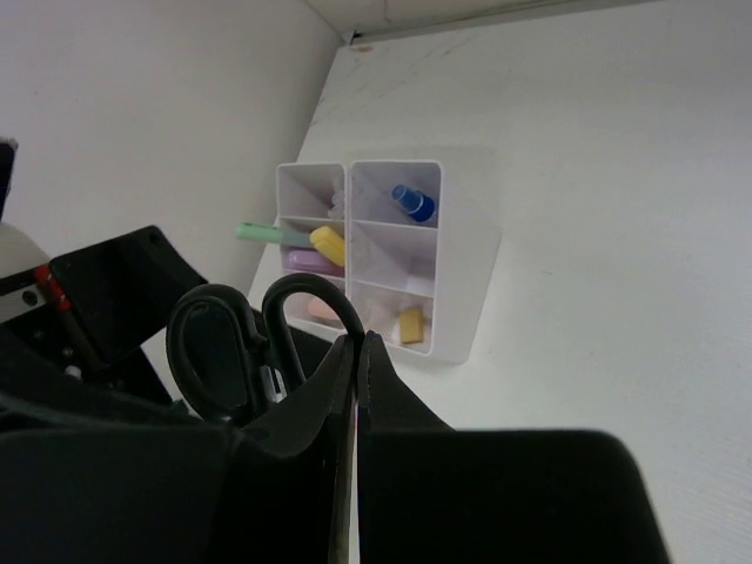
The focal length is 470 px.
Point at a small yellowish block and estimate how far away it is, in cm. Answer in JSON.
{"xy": [411, 317], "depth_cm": 47.4}
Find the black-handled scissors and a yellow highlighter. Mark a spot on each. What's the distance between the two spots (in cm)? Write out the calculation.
Black-handled scissors: at (247, 349), depth ~ 14.3 cm
Yellow highlighter: at (327, 241), depth ~ 42.9 cm
Difference in the image plane ~ 6.0 cm
Depth difference = 42.9 - 14.3 = 28.6 cm
Straight-line distance = sqrt(difference in the image plane**2 + depth difference**2) = sqrt(6.0**2 + 28.6**2) = 29.2 cm
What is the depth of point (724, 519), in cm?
30.7
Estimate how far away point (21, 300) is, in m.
0.174
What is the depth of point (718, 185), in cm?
35.9
